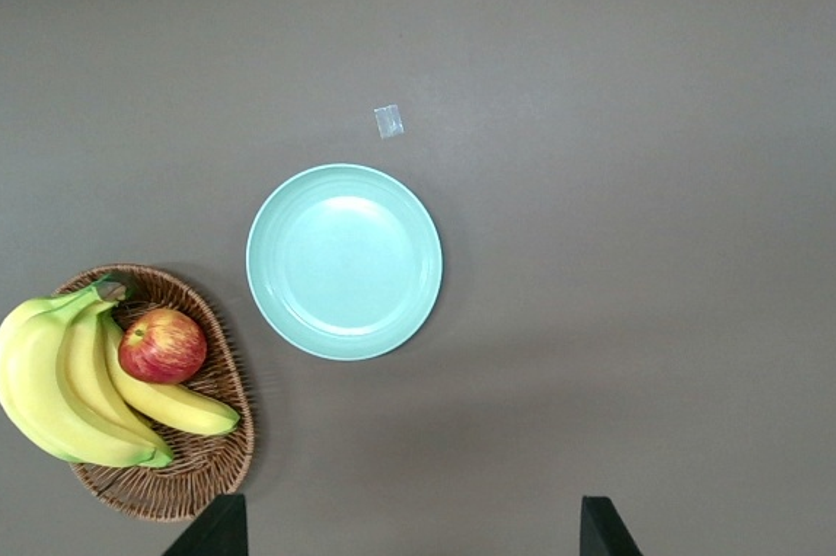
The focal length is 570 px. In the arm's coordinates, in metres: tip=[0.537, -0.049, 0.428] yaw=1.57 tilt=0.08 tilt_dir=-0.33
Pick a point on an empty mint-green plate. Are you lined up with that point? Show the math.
Empty mint-green plate: pixel (345, 261)
Where the gripper would land: (452, 287)
Error right in the picture ≈ -0.108 m
Error up in the picture ≈ 0.030 m
Picture right, in the arm's axes = (cos(yaw), sin(yaw)) = (cos(1.57), sin(1.57)) = (0.001, 1.000)
Picture up, in the arm's axes = (-sin(yaw), cos(yaw)) = (-1.000, 0.001)
Move = error right * picture right + error up * picture up = -0.108 * (0.001, 1.000) + 0.030 * (-1.000, 0.001) = (-0.030, -0.108) m
New position = tip + move = (0.537, -0.049) + (-0.030, -0.108) = (0.507, -0.157) m
Length of the move = sqrt((-0.030)^2 + (-0.108)^2) = 0.112 m
Lined up (within 0.02 m)? 0.112 >= 0.02, so no
